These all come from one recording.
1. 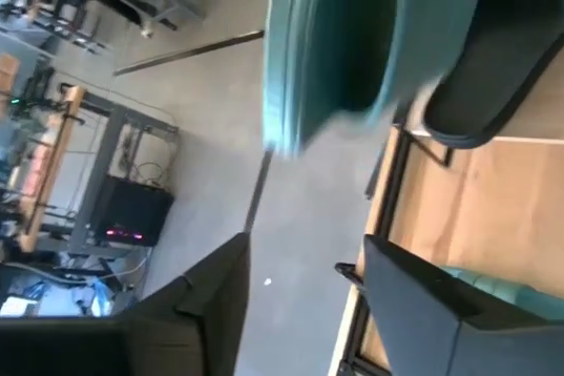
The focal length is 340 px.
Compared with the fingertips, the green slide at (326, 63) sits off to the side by 1.3 cm to the right.
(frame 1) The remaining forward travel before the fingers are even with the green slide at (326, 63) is 9.2 cm.
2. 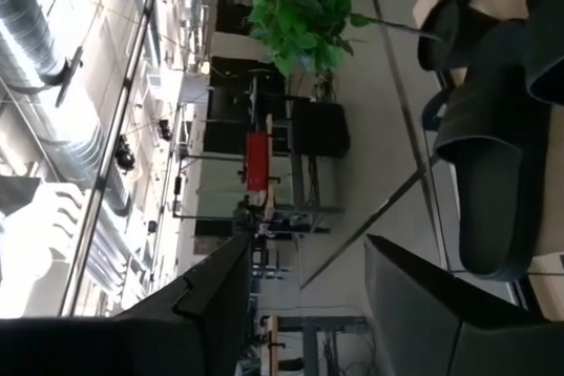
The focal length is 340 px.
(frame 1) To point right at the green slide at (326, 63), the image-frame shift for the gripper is up.
